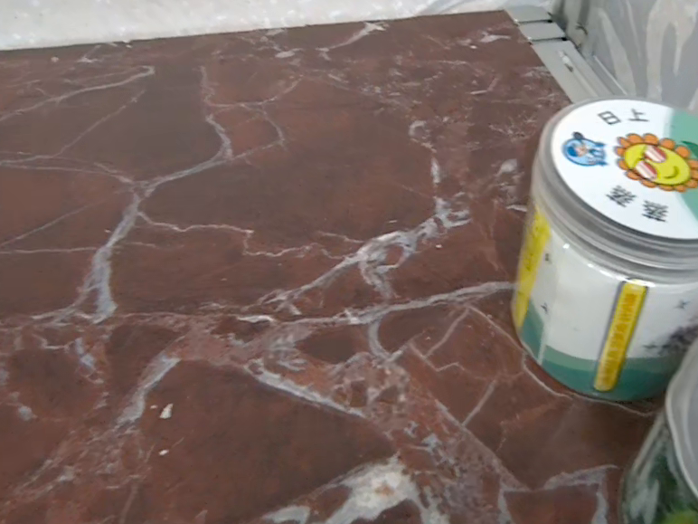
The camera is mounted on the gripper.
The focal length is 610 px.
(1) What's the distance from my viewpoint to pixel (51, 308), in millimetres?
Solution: About 298 millimetres.
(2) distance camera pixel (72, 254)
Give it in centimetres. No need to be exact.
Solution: About 32 centimetres.
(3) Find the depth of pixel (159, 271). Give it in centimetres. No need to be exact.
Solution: About 31 centimetres.
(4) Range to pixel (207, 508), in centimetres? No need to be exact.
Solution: About 23 centimetres.
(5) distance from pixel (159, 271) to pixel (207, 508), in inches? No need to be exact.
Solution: About 4 inches.
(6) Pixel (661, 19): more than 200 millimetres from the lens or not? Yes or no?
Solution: Yes.
